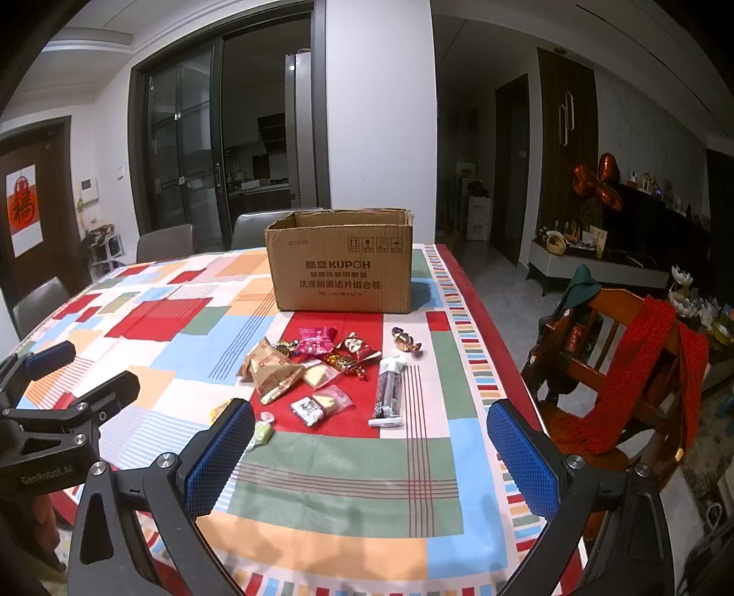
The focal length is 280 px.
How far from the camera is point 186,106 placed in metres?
1.210

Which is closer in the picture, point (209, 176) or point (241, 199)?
point (209, 176)

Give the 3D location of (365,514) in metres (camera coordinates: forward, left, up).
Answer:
(0.193, 0.004, -0.164)

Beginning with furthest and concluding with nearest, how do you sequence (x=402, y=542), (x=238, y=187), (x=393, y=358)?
(x=238, y=187) > (x=393, y=358) > (x=402, y=542)

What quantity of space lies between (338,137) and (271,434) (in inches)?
59.24

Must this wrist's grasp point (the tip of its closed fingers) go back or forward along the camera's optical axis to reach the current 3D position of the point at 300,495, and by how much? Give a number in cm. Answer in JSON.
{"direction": "forward", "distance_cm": 7.8}

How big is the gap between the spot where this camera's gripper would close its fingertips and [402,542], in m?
0.148

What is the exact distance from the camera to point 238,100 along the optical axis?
2662mm

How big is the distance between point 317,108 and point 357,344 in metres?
1.460

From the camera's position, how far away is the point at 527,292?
7.031 feet

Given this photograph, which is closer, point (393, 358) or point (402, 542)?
point (402, 542)

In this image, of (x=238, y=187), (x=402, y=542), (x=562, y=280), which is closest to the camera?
(x=402, y=542)

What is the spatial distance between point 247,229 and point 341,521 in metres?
0.964

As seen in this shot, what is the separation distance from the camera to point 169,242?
908 millimetres

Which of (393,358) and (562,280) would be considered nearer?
(393,358)

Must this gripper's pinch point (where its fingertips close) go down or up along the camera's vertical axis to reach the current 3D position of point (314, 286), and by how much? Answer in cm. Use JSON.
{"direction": "up", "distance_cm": 8.5}

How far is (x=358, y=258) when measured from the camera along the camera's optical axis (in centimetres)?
42.1

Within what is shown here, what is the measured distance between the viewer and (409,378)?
1.111 ft

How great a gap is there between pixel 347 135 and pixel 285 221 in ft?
3.705

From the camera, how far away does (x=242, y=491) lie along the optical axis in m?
0.204

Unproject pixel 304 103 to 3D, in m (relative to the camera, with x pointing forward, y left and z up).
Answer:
(1.309, 0.397, 1.273)

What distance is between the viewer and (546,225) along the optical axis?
2133 mm

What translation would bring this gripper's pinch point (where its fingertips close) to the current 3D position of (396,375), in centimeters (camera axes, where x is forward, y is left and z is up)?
(19.8, -2.8, -3.4)

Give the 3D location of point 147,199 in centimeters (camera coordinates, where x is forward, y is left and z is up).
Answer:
(152.3, 172.1, 89.7)

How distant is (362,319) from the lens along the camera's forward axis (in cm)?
45.9

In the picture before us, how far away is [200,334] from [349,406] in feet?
1.011

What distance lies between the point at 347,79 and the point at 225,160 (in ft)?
3.065
